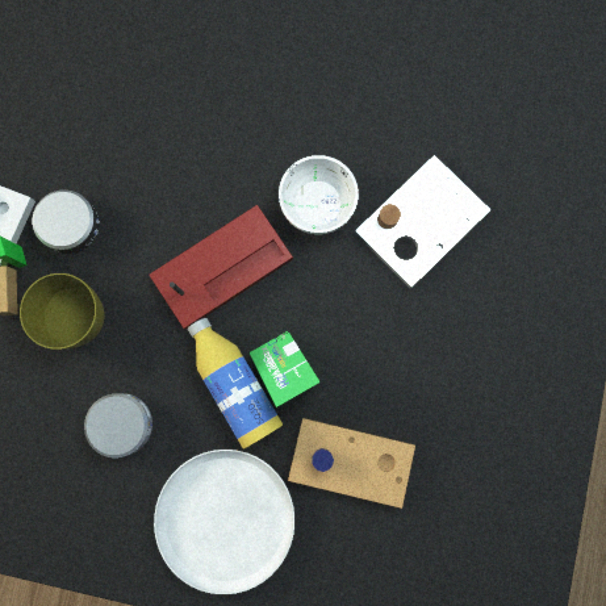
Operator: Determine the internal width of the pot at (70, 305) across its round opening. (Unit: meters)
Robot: 0.10 m
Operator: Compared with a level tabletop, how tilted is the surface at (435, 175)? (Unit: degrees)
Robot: 0 degrees
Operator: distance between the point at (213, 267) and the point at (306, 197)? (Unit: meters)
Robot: 0.17 m
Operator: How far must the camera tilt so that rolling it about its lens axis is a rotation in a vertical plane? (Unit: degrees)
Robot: 82 degrees
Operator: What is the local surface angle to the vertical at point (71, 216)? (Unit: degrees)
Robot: 90 degrees
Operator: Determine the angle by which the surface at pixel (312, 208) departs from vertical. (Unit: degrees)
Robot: 90 degrees
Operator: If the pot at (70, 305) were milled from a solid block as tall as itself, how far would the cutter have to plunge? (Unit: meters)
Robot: 0.06 m
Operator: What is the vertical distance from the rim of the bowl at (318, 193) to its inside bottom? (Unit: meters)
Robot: 0.04 m
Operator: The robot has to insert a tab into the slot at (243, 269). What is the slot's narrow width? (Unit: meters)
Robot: 0.03 m
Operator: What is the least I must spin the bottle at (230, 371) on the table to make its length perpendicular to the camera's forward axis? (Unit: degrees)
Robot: 59 degrees
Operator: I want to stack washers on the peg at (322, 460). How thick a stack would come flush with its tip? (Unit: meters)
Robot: 0.02 m
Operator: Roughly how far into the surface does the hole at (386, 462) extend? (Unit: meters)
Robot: 0.01 m
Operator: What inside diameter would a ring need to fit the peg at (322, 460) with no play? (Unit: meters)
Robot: 0.03 m
